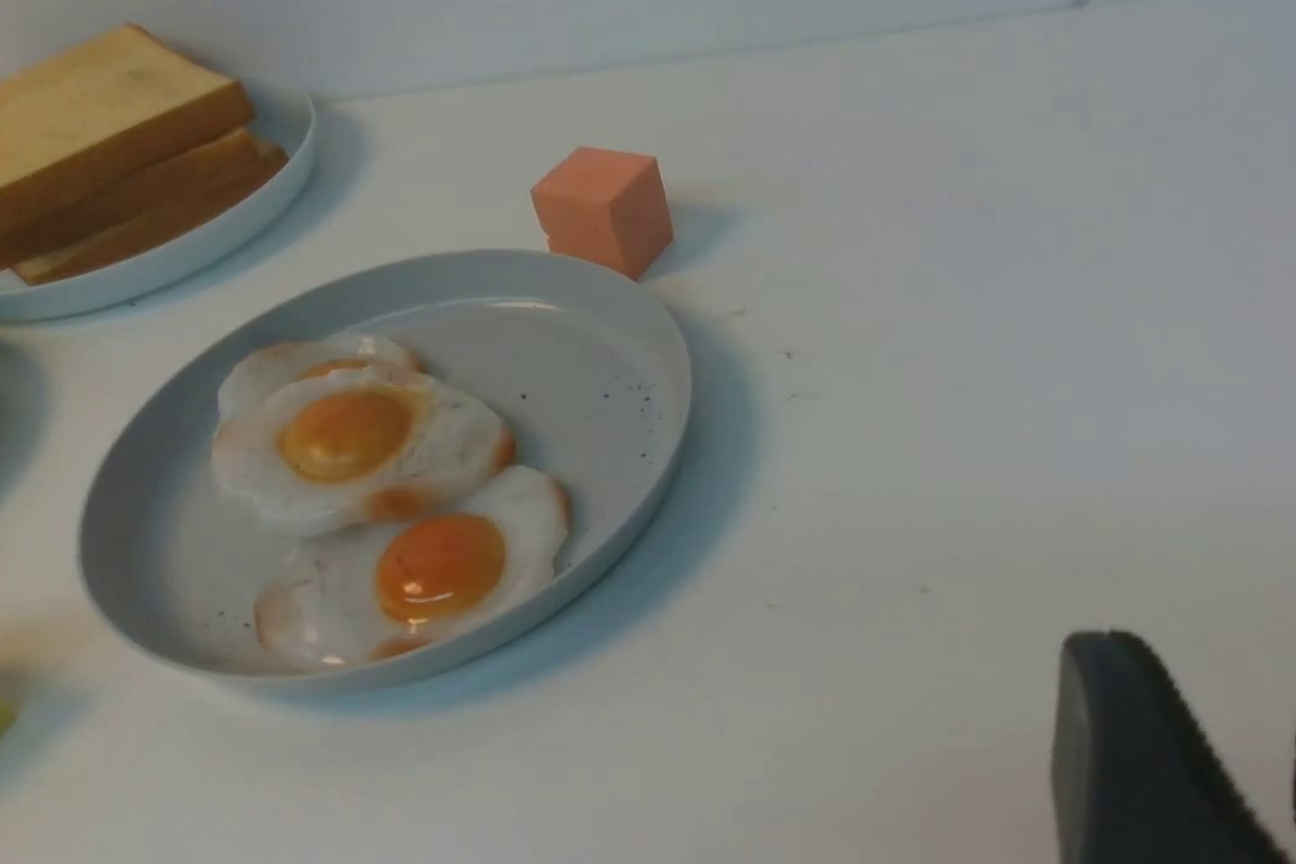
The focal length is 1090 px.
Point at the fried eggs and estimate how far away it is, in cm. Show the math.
Location: (355, 441)
Endpoints: (213, 472), (502, 421)
Size in pixels = √((502 - 213)² + (472 - 421)²) = 293 px
Actual size ≈ 9.4 cm
Distance = focal length × actual size / size in pixels = 1090 × 9.4 / 293 = 35.0 cm
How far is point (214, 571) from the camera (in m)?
0.344
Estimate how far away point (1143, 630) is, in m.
0.302
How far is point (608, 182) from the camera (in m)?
0.433
